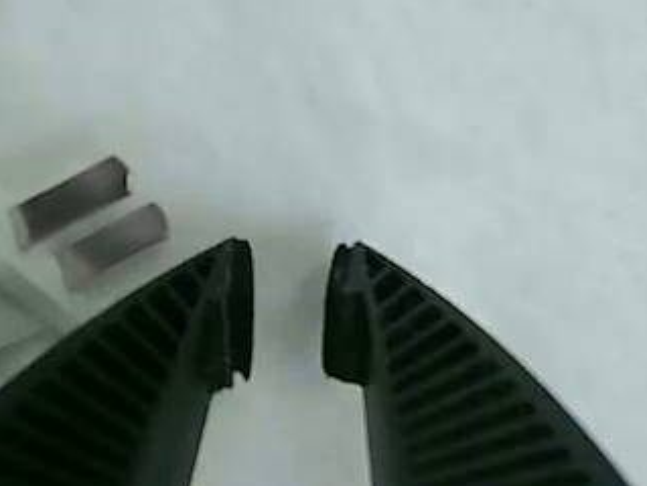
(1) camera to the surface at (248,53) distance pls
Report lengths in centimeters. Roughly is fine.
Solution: 13 cm.
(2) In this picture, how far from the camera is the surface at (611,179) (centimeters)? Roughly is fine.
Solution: 14 cm.
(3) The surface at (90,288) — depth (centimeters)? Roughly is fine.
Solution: 14 cm.
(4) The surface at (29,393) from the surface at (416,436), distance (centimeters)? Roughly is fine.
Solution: 4 cm.
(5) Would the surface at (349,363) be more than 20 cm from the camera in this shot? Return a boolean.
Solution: False
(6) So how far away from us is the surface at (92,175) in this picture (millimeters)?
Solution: 128 mm.
